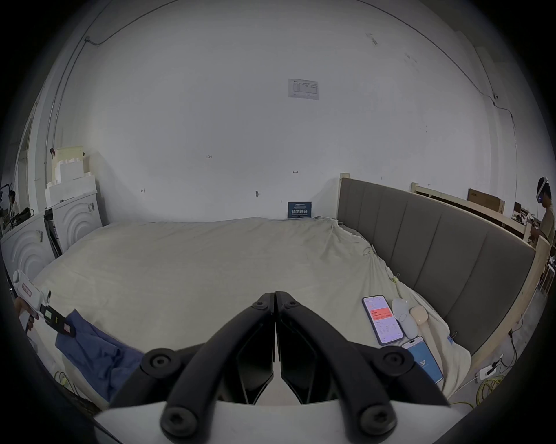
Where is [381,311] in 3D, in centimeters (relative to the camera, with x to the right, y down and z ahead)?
(29.2, 25.0, 36.0)

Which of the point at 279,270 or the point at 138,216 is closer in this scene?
the point at 279,270

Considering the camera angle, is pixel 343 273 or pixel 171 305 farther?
pixel 343 273

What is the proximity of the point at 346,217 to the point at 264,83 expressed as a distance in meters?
1.089

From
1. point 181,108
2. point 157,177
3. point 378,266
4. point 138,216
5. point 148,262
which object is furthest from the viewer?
point 138,216

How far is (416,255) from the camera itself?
0.406 meters

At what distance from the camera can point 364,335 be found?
0.308 metres

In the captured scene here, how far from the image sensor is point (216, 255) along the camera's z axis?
66.6 centimetres

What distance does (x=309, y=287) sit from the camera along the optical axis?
1.605 ft

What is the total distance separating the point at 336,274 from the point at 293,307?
0.518 metres

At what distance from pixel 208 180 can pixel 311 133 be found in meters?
0.801

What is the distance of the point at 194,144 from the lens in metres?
0.997

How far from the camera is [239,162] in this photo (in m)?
1.074

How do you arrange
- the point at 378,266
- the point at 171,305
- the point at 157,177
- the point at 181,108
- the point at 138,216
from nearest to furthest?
the point at 171,305 < the point at 378,266 < the point at 181,108 < the point at 157,177 < the point at 138,216

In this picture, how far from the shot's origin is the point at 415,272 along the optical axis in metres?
0.401

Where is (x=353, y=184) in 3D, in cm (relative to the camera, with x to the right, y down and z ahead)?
(44.2, -22.2, 89.2)

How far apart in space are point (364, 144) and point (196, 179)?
51.35 inches

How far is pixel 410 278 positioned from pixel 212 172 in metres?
1.255

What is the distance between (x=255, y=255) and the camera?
677 mm

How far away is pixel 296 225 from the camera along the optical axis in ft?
3.396

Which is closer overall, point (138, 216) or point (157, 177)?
point (157, 177)

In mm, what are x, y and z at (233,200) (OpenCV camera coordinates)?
(-322, -158, 1159)

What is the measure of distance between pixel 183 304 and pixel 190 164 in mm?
993
